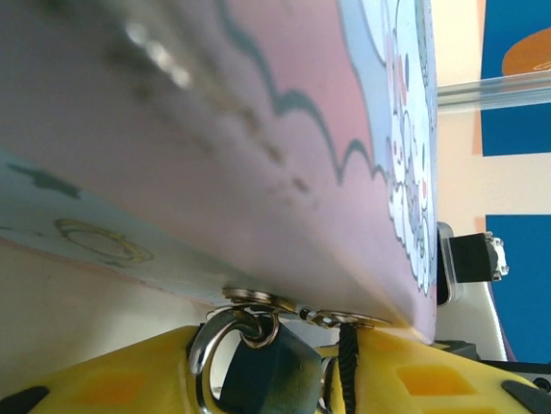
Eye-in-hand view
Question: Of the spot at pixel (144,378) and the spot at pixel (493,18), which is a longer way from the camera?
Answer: My answer is the spot at pixel (493,18).

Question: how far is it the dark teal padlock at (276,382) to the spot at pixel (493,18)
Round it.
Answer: Around 67 cm, point to point.

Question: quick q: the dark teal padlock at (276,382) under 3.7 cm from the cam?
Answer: No.

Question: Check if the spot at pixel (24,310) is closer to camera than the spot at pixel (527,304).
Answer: Yes.

